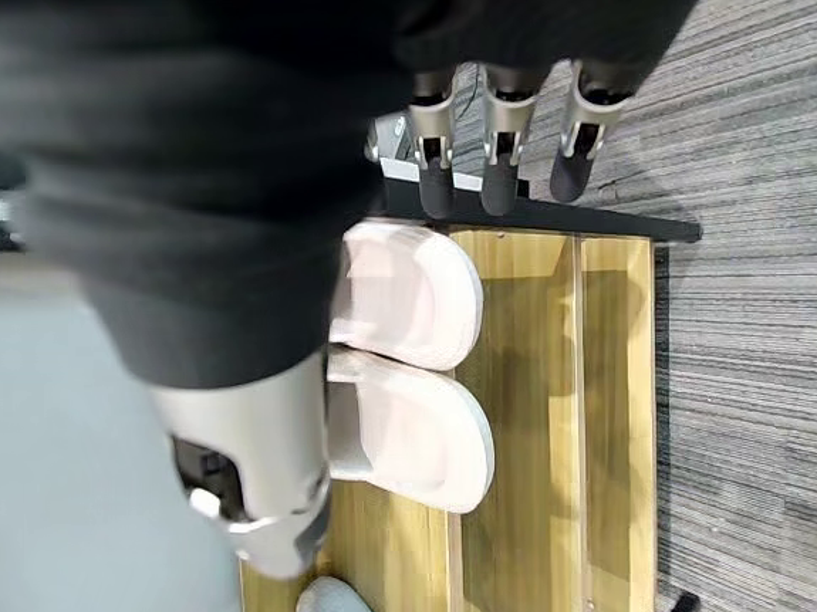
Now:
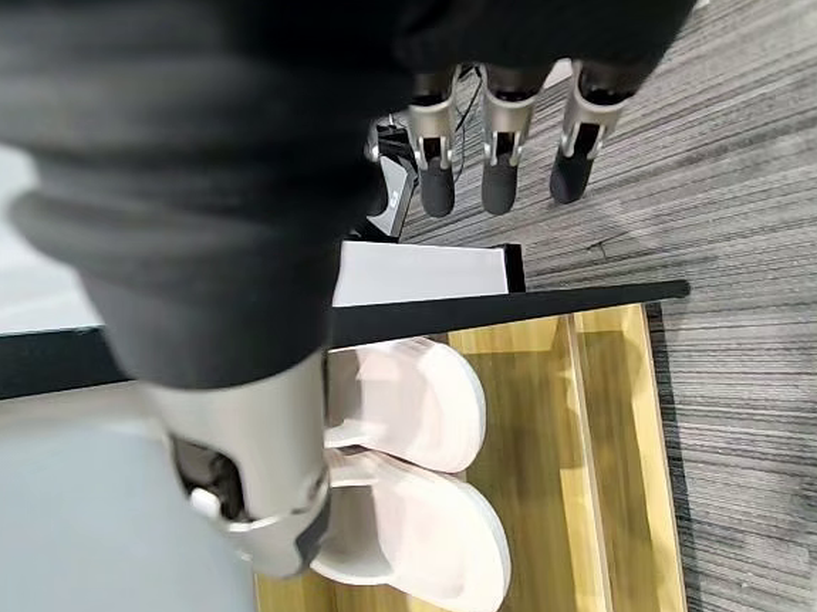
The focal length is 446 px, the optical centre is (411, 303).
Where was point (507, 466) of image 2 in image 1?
[495, 392]
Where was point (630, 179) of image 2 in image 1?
[654, 113]
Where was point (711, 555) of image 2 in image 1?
[685, 499]
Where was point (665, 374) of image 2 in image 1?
[664, 321]
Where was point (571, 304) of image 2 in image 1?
[581, 225]
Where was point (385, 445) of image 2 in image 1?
[374, 343]
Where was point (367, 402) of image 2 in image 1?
[357, 301]
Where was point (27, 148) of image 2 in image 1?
on the gripper
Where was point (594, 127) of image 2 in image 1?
on the gripper
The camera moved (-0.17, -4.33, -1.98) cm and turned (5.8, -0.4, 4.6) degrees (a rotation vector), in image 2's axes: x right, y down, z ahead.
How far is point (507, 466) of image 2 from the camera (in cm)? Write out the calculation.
Same point in image 1: (495, 392)
Lens distortion: small
Corrected for the turn = (495, 392) rotated by (-5.8, 0.4, -4.6) degrees = (509, 433)
Shift in y = 433 - 466 = -33 px
Pixels from centre = 433 - 303 = 130 px
Depth = (focal length × move down - pixels from centre × move ahead) / shift = (446 × (-4.33) - 130 × (-1.98)) / (-33) = (-1931.18 - (-257.4)) / (-33) = -1673.78 / (-33) = 50.7 cm
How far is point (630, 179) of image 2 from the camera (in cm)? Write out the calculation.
Same point in image 1: (654, 113)
Lens distortion: small
Corrected for the turn = (654, 113) rotated by (-5.8, 0.4, -4.6) degrees = (635, 146)
Shift in y = 146 - 179 = -33 px
Pixels from centre = 146 - 303 = -157 px
Depth = (focal length × move down - pixels from centre × move ahead) / shift = (446 × (-4.33) - (-157) × (-1.98)) / (-33) = (-1931.18 - 310.86) / (-33) = -2242.04 / (-33) = 67.9 cm
